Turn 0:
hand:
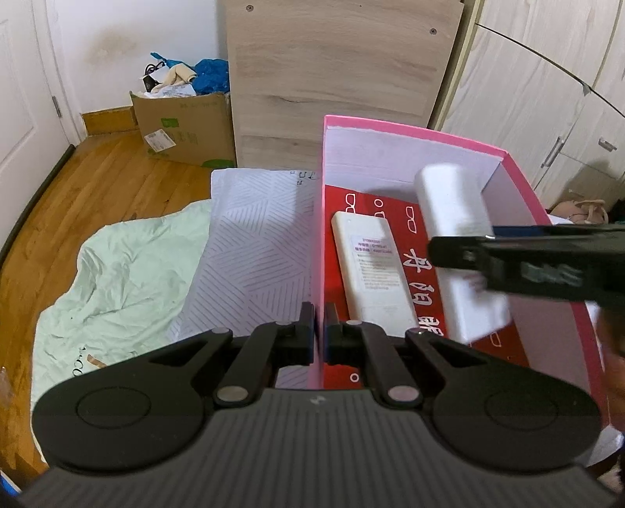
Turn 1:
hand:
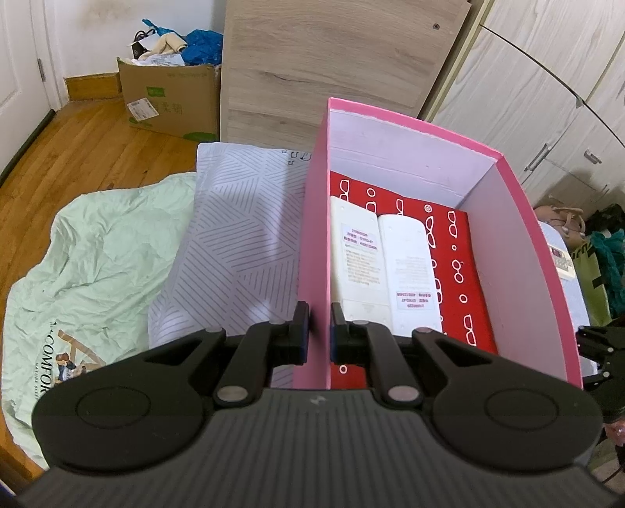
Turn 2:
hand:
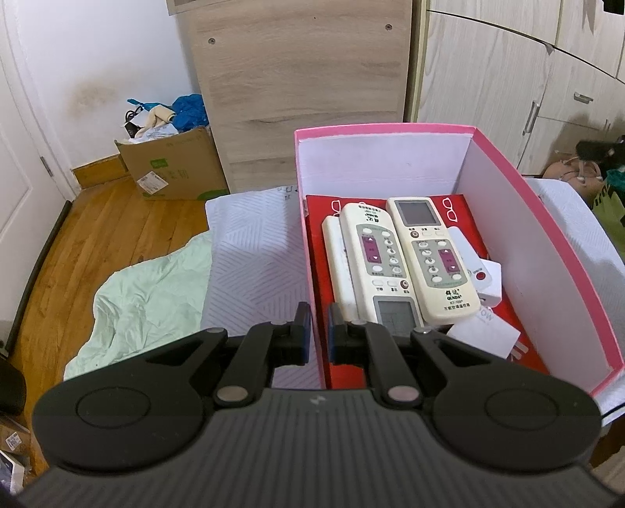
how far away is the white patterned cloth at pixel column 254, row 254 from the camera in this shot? ~32.1 centimetres.
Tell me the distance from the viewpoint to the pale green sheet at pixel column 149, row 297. ~65.0 centimetres.
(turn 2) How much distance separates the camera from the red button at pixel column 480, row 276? ~24.1 centimetres.
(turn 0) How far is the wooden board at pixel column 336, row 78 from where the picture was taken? ~53.2 centimetres.
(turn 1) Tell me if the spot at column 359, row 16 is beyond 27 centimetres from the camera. Yes.
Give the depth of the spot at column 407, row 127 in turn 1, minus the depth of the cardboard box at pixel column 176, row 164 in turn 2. -51.8 centimetres.
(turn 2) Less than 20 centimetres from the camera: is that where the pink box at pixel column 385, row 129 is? No.
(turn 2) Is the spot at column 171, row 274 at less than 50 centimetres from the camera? No.
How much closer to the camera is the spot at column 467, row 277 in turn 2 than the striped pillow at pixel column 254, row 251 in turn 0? 6.3 centimetres.
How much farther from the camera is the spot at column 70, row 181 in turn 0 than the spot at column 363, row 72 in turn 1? 29.1 centimetres.
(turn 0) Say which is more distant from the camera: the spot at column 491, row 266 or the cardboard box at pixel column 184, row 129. The cardboard box at pixel column 184, row 129.
